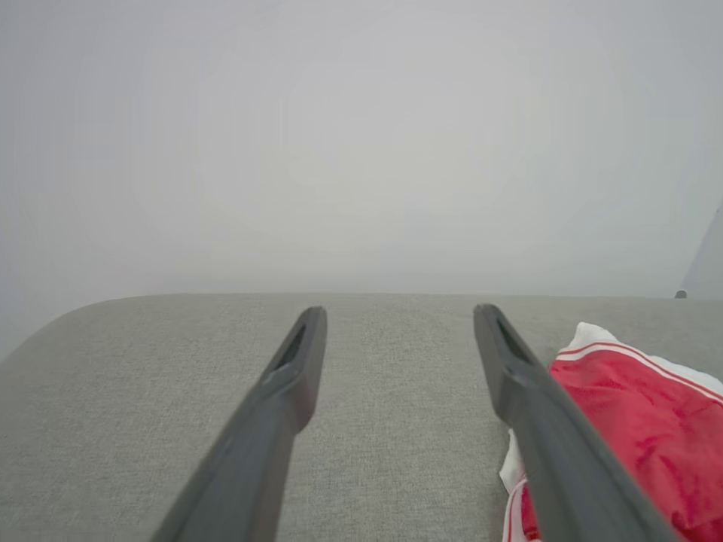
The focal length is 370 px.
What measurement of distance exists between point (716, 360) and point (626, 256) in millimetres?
337

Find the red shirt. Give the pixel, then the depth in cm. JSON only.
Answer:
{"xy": [660, 429], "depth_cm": 19.8}

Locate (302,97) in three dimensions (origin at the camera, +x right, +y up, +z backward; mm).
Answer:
(-77, 230, -496)

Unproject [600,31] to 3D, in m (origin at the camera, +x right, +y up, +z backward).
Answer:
(0.339, 0.343, -0.476)

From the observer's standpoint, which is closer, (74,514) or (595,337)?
(74,514)

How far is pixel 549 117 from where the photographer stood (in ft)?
1.726

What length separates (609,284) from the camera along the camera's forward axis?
67.0cm

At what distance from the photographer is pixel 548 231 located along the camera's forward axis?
61.1 centimetres

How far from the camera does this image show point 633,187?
585 millimetres

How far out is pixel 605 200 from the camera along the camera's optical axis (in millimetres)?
592

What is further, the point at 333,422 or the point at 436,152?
the point at 436,152

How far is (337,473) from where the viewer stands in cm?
25.7

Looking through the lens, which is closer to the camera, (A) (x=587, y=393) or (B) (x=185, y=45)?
(A) (x=587, y=393)

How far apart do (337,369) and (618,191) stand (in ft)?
1.864

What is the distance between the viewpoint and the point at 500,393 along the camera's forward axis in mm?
80

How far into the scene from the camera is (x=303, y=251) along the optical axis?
59.6cm

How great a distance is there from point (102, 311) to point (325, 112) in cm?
36.8
